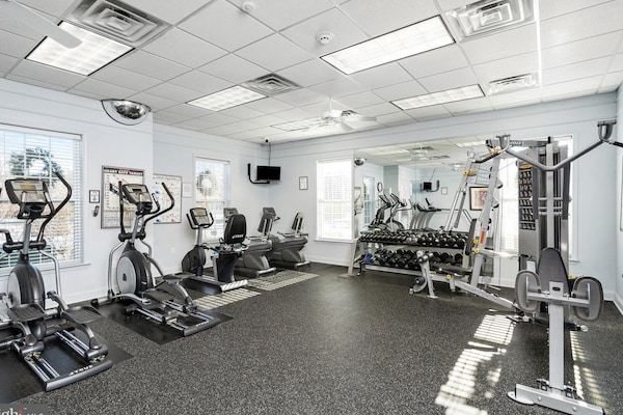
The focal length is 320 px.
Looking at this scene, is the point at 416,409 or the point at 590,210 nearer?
the point at 416,409

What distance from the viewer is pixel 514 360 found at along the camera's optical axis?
2683 millimetres

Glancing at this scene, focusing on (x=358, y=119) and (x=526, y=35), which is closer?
(x=526, y=35)

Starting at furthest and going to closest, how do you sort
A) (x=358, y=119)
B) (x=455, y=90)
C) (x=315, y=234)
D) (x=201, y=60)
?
(x=315, y=234) > (x=358, y=119) > (x=455, y=90) > (x=201, y=60)

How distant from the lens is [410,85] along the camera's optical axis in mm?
3942

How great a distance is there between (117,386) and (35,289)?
1.55 m

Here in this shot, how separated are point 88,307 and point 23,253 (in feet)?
3.18

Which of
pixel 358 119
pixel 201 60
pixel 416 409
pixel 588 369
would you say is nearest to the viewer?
pixel 416 409

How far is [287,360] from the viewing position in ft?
8.75

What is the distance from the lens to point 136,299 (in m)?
3.82

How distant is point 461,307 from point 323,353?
2.16 meters

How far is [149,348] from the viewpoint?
2.91 m

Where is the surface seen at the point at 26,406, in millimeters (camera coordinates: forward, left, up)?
(2057, 1825, -1273)

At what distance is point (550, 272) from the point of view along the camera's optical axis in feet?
6.91

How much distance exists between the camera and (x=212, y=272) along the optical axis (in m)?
6.14

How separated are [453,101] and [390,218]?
8.46 ft

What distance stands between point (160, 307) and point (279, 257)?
10.9ft

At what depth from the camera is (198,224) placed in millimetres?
5339

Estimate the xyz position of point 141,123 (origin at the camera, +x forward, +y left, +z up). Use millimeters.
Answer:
(4871, 2576, 1268)

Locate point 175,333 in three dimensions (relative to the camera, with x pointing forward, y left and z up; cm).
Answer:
(322, 136, -126)

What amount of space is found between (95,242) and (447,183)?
5.75 metres

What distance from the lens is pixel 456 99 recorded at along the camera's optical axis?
452 cm

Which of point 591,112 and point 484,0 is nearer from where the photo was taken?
point 484,0
